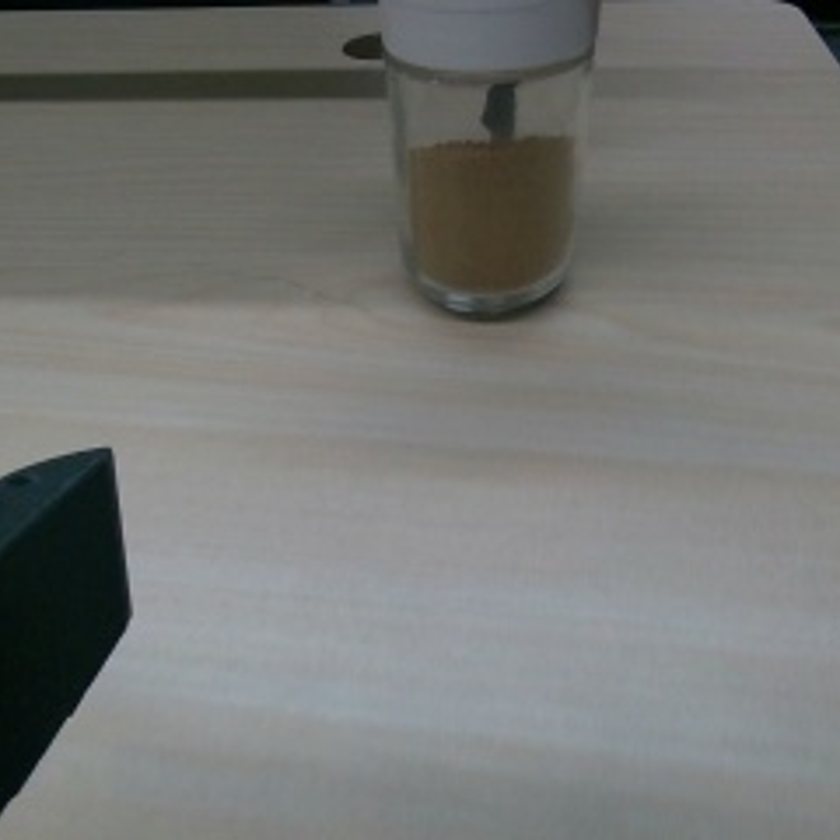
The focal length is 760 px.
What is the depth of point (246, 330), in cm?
24.0
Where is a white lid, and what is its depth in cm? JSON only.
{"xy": [477, 43], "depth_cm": 18.4}
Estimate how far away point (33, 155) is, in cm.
34.8
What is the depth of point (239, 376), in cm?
22.5
